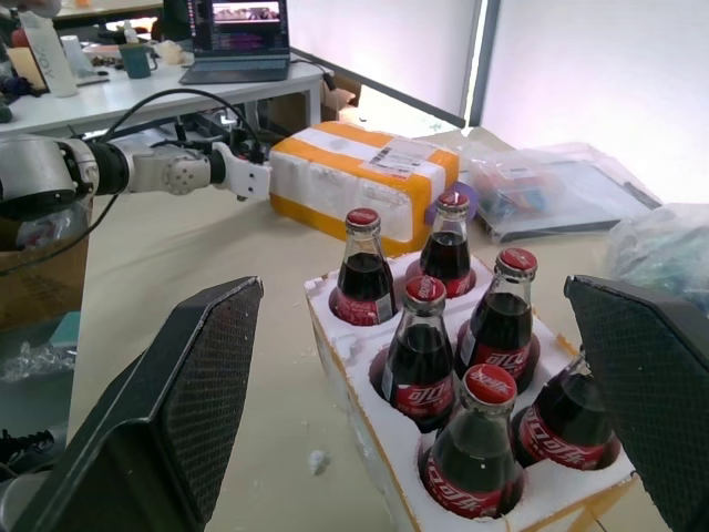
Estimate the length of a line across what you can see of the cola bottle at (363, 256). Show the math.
Physical size ≈ 10.4 cm
Endpoints: (363, 208), (363, 325)
Size in pixels = 325 − 208 = 117 px
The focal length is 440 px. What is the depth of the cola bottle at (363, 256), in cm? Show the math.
Distance = focal length × physical size / size in pixels = 440 × 10.4 / 117 = 39.1 cm
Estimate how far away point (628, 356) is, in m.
0.079
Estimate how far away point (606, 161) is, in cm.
82.7
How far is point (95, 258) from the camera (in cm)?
60.1
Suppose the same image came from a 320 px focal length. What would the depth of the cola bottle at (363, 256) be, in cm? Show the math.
Distance = focal length × physical size / size in pixels = 320 × 10.4 / 117 = 28.4 cm
